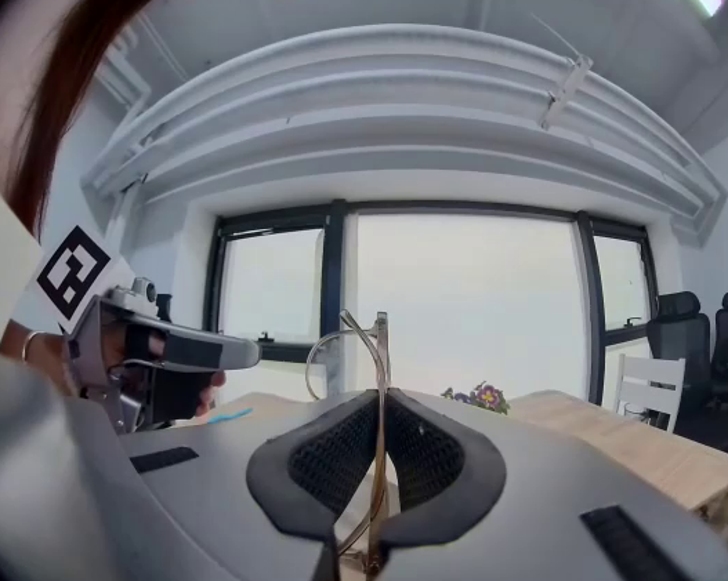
- camera depth of the surface at (217, 163): 1097 millimeters
- Euclidean the surface at (212, 278)–the surface at (236, 360): 1481 millimeters
- the surface at (236, 360) z-depth: 152 millimeters
